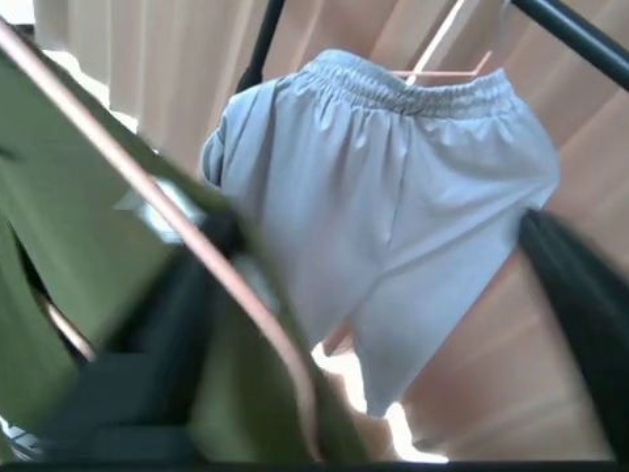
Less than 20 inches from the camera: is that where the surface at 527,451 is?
no
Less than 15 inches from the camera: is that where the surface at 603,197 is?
no
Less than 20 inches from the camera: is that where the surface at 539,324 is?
no
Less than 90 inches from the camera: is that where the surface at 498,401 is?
yes
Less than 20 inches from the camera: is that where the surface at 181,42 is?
no
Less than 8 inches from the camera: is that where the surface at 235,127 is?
no
